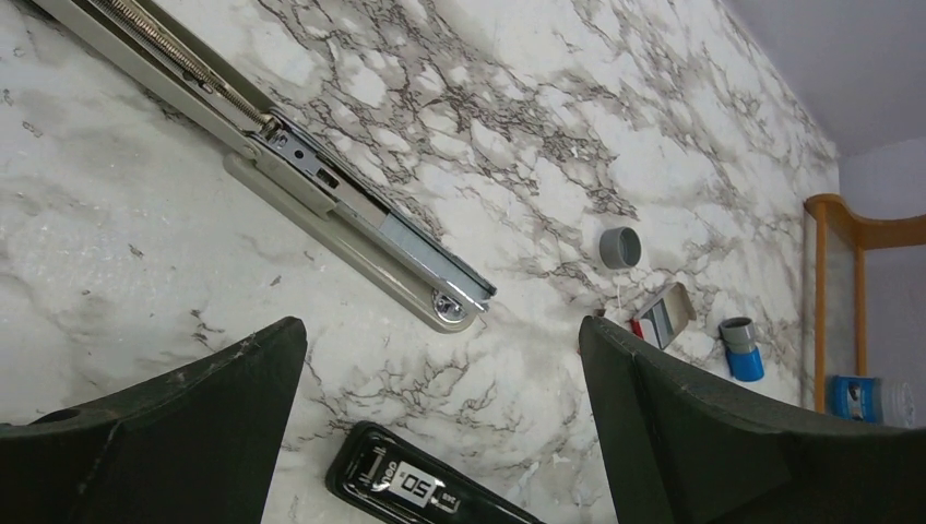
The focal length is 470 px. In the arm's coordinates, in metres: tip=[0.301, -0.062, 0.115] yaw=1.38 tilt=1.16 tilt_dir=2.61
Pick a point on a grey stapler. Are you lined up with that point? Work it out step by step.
Grey stapler: pixel (277, 161)
Going straight down, the gripper lands at: (323, 335)
Error right in the picture ≈ -0.035 m
Error up in the picture ≈ 0.072 m
Picture right, in the arm's axes = (cos(yaw), sin(yaw)) = (cos(1.38), sin(1.38)) = (0.190, 0.982)
Picture up, in the arm's axes = (-sin(yaw), cos(yaw)) = (-0.982, 0.190)
Move = error right * picture right + error up * picture up = -0.035 * (0.190, 0.982) + 0.072 * (-0.982, 0.190) = (-0.077, -0.021) m
Goal = tip + move = (0.301, -0.062) + (-0.077, -0.021) = (0.224, -0.083) m
Distance to move = sqrt((-0.077)^2 + (-0.021)^2) = 0.080 m
Lined up (within 0.02 m)? 0.080 >= 0.02, so no
